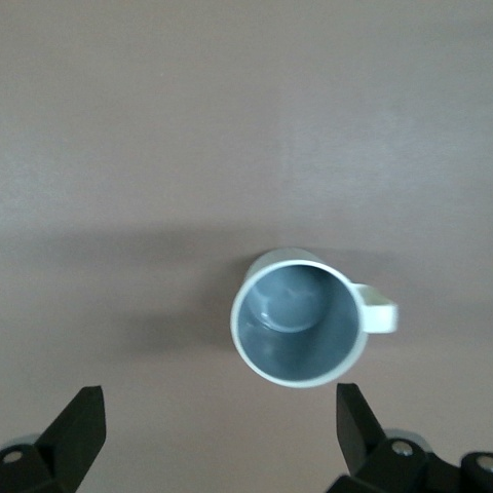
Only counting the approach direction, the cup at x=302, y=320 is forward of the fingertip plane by 0.16 meters.
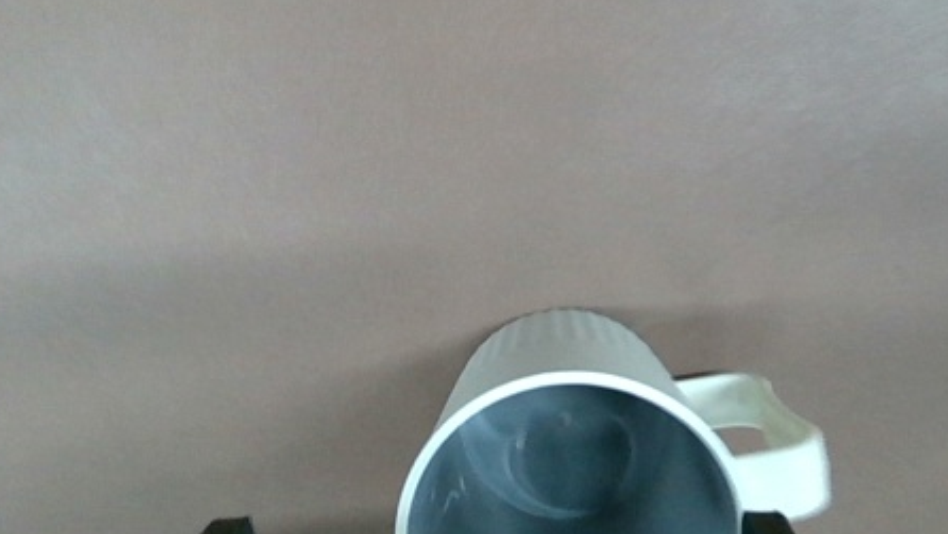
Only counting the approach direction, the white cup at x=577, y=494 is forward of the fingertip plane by 0.10 meters.
